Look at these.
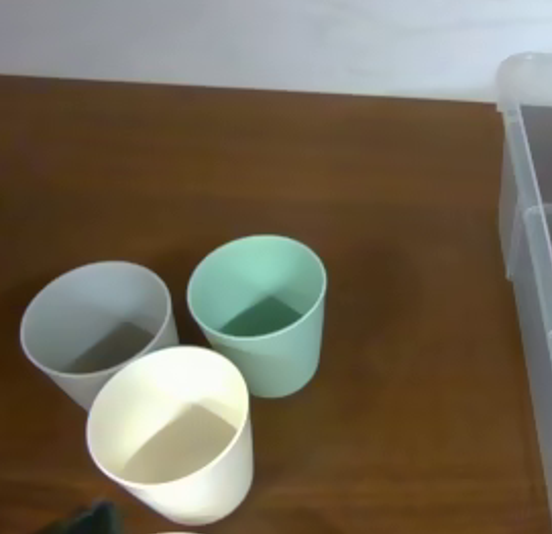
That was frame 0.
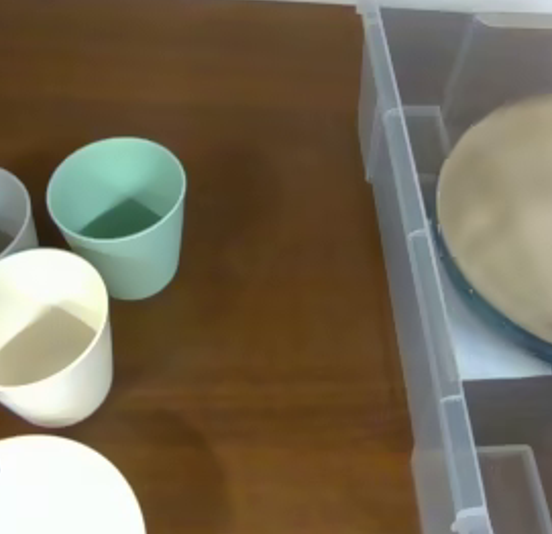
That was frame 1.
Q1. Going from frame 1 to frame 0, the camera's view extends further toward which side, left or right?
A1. left

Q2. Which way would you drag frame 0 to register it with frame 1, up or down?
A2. up

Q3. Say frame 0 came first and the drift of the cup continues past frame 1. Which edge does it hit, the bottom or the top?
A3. the top

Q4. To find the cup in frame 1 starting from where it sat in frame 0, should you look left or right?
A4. left

